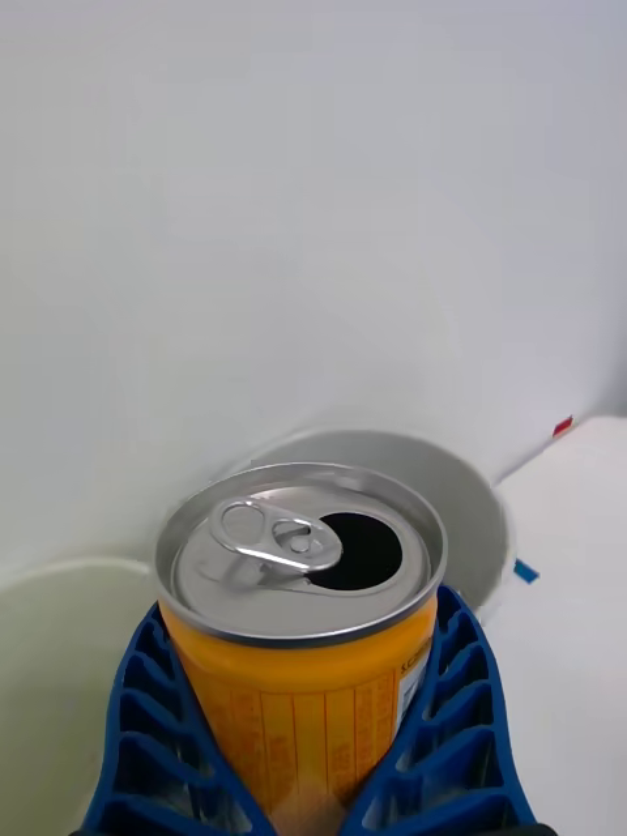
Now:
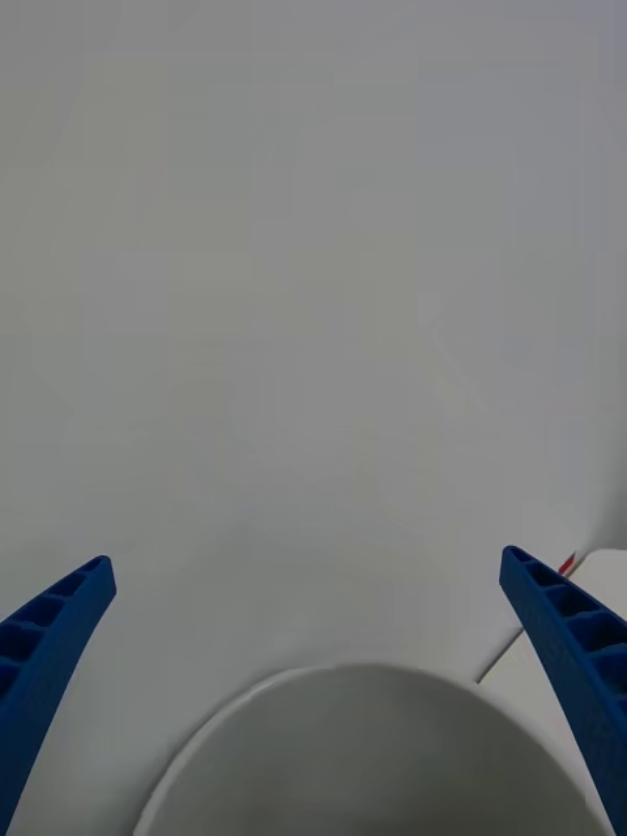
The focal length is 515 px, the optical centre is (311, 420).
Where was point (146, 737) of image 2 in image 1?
[210, 464]
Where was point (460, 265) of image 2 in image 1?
[453, 141]
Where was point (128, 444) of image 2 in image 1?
[201, 254]
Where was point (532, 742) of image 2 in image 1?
[467, 480]
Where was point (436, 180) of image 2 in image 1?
[432, 67]
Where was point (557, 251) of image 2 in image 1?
[552, 133]
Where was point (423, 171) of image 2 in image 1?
[420, 60]
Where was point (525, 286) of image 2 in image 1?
[518, 164]
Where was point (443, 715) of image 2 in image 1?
[413, 474]
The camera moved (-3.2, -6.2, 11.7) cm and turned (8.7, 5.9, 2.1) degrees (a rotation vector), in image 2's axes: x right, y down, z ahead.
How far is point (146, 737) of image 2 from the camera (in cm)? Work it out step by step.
Same point in image 1: (210, 464)
Lens distortion: small
With the camera's turn undone = (210, 464) rotated by (-8.7, -5.9, -2.1) degrees = (153, 552)
Parallax in y = 552 - 737 = -185 px
Pixels from centre = 552 - 420 = 132 px
Depth = (focal length · move down - pixels from centre · move ahead) / parallax = (515 · (-6.2) - 132 · 11.7) / (-185) = (-3193 - 1544.4) / (-185) = -4737.4 / (-185) = 25.6 cm
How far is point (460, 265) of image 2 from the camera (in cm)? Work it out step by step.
Same point in image 1: (453, 141)
Lens distortion: small
With the camera's turn undone = (453, 141) rotated by (-8.7, -5.9, -2.1) degrees = (382, 236)
Parallax in x = 382 - 460 = -78 px
Pixels from centre = 382 - 311 = 71 px
Depth = (focal length · move right - pixels from centre · move ahead) / parallax = (515 · (-3.2) - 71 · 11.7) / (-78) = (-1648 - 830.7) / (-78) = -2478.7 / (-78) = 31.8 cm
